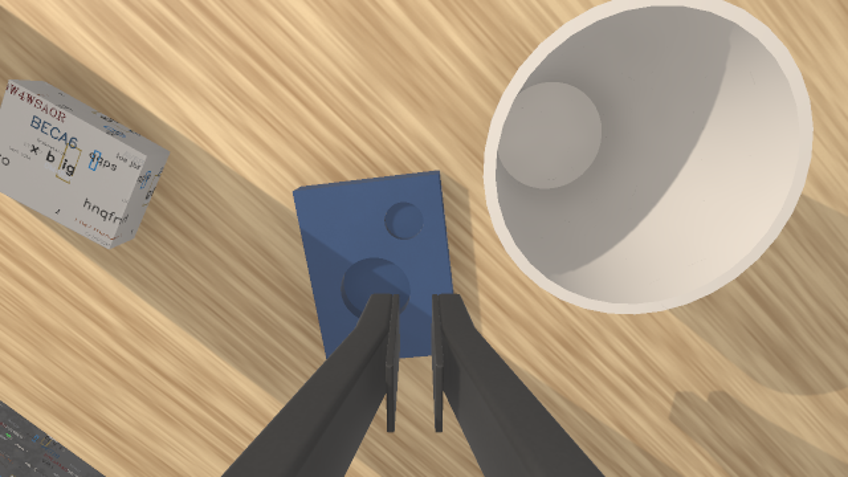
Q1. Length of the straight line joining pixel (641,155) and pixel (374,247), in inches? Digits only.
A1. 5

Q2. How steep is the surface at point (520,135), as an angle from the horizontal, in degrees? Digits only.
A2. 0

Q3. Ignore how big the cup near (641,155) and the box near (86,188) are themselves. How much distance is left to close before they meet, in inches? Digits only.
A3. 6

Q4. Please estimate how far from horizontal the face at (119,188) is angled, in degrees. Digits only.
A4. 0

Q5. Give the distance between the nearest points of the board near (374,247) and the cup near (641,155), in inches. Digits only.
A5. 1

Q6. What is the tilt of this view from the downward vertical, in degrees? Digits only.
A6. 16

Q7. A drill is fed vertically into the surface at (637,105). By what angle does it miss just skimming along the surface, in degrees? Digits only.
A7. 6

